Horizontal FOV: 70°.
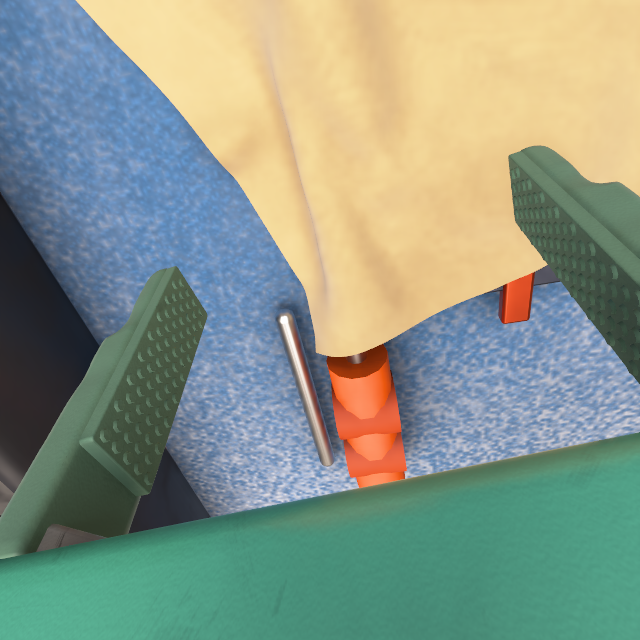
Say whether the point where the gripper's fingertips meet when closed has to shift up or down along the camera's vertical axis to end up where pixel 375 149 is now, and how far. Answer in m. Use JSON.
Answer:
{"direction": "up", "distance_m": 0.039}

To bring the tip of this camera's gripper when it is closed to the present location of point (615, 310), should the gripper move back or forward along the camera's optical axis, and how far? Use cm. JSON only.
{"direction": "back", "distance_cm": 5.8}

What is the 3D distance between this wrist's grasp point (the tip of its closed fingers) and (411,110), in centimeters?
6.3

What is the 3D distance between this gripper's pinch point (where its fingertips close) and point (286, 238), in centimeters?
8.4

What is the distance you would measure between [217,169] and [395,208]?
3.19 inches

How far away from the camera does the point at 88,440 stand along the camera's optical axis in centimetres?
9.4

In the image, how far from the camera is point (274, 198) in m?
0.210

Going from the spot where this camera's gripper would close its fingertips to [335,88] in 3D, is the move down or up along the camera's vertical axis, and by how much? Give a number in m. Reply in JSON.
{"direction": "up", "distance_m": 0.053}

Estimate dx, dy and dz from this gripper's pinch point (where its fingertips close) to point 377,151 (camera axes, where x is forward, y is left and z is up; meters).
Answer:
(0.026, -0.015, 0.039)

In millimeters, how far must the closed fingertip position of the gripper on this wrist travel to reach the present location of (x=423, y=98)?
66

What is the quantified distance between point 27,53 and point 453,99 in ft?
0.532

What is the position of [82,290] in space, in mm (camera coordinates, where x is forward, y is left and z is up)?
(243, 127, 16)

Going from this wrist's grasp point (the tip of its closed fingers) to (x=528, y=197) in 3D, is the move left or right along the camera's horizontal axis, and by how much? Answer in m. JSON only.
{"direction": "right", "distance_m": 0.047}

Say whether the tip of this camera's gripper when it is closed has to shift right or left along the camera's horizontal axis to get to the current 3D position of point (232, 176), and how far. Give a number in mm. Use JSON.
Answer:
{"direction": "left", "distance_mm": 46}

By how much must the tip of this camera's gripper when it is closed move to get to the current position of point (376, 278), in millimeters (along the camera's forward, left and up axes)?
(61, -19, -5)

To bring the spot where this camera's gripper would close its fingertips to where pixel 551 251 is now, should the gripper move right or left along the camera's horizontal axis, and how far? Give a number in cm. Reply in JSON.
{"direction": "right", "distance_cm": 5.1}

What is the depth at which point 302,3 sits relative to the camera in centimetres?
13.6

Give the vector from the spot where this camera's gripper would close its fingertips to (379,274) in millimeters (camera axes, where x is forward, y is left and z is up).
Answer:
(62, -20, -3)

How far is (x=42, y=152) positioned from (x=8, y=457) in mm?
131

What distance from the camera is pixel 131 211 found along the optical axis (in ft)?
0.708
